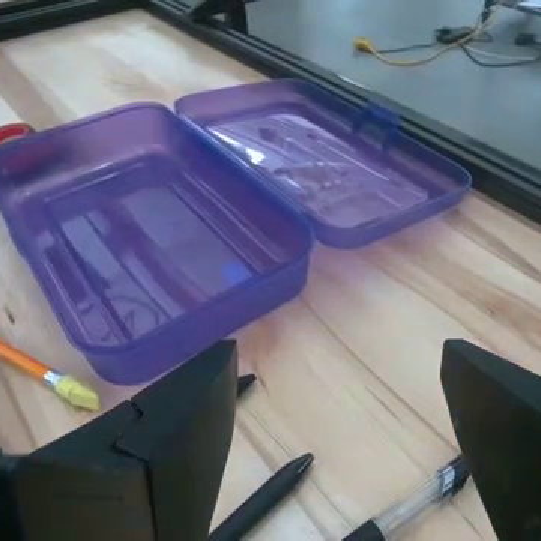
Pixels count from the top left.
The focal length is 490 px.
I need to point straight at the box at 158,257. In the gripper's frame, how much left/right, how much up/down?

9.9 centimetres left, then 4.4 centimetres down

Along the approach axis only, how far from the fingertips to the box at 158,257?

19.9 centimetres

